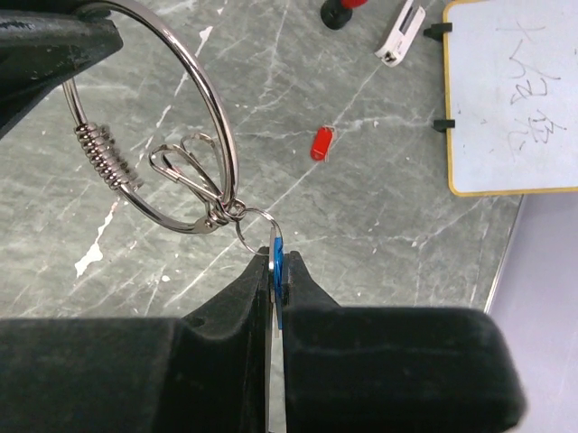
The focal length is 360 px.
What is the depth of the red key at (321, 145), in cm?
50.4
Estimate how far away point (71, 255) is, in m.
0.374
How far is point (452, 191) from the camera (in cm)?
55.6
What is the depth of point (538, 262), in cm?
63.5
